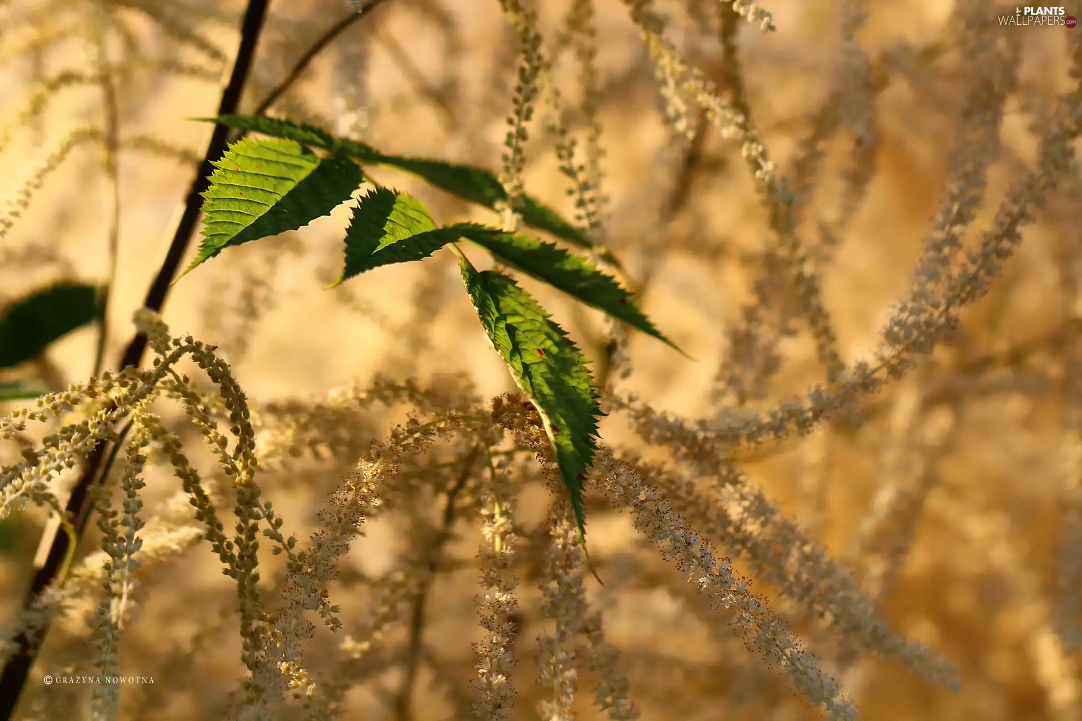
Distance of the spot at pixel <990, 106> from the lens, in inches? Around 18.5 in.
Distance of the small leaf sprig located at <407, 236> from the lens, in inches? Around 13.6 in.
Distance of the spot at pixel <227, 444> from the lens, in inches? Around 13.8 in.
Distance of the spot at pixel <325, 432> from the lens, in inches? Around 17.1 in.
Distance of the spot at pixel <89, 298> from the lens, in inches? Around 19.2 in.
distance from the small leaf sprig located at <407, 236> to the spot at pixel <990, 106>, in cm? Straight line: 25.0 cm.
